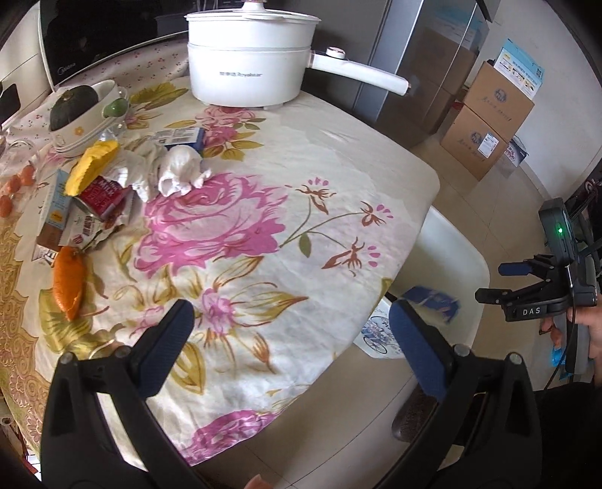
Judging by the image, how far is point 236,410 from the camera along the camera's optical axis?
14.9 cm

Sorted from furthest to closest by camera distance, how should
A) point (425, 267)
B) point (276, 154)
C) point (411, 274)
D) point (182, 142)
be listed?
point (411, 274) → point (425, 267) → point (276, 154) → point (182, 142)

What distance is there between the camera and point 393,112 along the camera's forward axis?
0.492 m

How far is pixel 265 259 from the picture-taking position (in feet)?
0.704

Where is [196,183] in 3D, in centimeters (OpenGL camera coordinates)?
(-10.5, 5.9, -23.8)

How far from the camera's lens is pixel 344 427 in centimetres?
37.3

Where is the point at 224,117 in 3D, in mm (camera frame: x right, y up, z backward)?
(-110, 196, -334)

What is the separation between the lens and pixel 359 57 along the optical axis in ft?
1.293

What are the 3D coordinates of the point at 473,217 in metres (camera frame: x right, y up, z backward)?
(0.790, 0.082, -0.773)

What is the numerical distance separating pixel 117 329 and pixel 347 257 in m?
0.238

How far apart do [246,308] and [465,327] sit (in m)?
0.341

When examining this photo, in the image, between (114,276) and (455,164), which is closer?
(114,276)

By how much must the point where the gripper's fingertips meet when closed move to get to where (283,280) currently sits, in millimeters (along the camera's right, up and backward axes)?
(-7, -5, -76)

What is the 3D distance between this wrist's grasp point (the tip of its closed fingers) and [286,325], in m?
0.067

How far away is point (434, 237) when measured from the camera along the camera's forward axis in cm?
38.8

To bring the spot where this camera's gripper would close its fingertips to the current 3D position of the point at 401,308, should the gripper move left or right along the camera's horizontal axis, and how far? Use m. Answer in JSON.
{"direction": "right", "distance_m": 0.051}

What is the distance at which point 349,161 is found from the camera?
1.025 feet

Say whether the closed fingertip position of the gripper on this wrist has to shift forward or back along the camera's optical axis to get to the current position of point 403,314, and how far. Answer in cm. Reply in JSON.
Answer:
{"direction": "back", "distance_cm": 4.0}

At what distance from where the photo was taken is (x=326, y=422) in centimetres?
37.7

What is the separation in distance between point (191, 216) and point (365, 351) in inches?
18.05

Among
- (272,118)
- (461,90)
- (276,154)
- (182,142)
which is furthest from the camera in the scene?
(461,90)

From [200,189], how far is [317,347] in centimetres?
20.7

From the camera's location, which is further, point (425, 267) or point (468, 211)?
point (468, 211)

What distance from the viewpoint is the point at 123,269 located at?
188 mm

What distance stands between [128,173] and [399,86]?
466mm

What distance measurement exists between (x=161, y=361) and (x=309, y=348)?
13.3cm

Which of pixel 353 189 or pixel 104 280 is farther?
pixel 353 189
